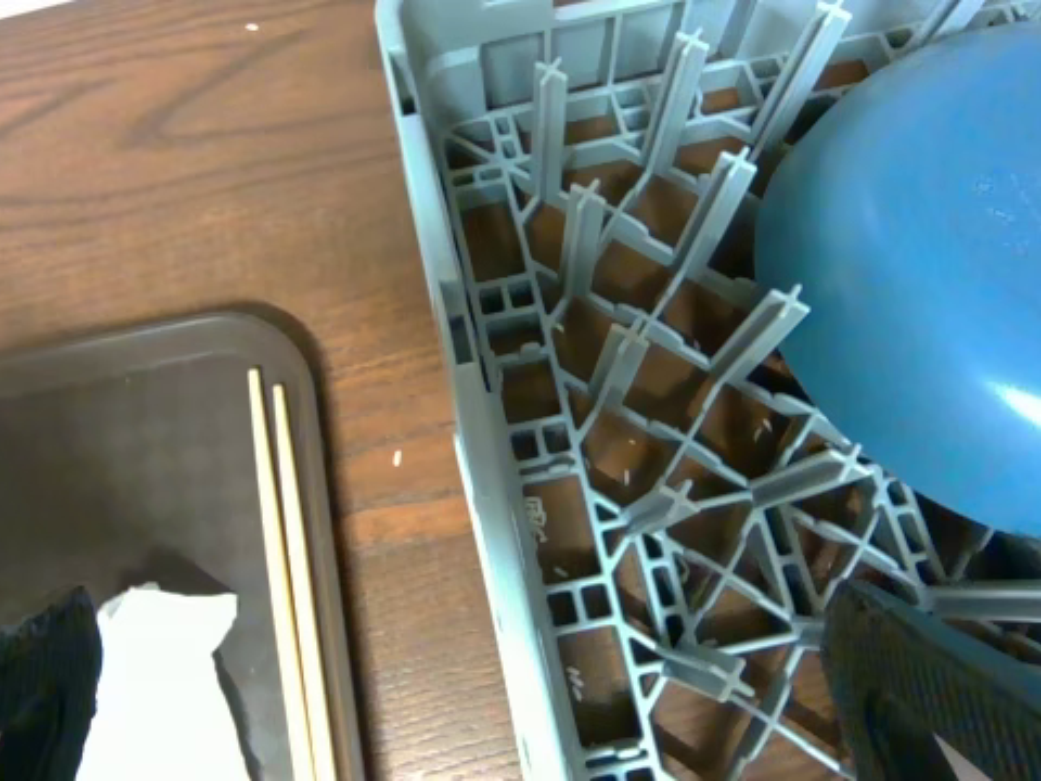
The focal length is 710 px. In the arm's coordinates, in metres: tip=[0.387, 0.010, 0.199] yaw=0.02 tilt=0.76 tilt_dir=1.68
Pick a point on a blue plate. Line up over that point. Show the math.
Blue plate: pixel (961, 220)
Going straight down, the gripper lands at: (497, 635)
Error right in the picture ≈ 0.147 m
Error up in the picture ≈ 0.124 m
Picture right, in the arm's axes = (cos(yaw), sin(yaw)) = (cos(0.02), sin(0.02)) = (1.000, 0.020)
Picture up, in the arm's axes = (-sin(yaw), cos(yaw)) = (-0.020, 1.000)
Move = error right × picture right + error up × picture up = 0.147 × (1.000, 0.020) + 0.124 × (-0.020, 1.000) = (0.145, 0.127) m
Target = tip + move = (0.387, 0.010) + (0.145, 0.127) = (0.532, 0.137) m
Length of the move = √(0.145² + 0.127²) = 0.193 m
Already lined up (within 0.02 m)? 0.193 ≥ 0.02, so no
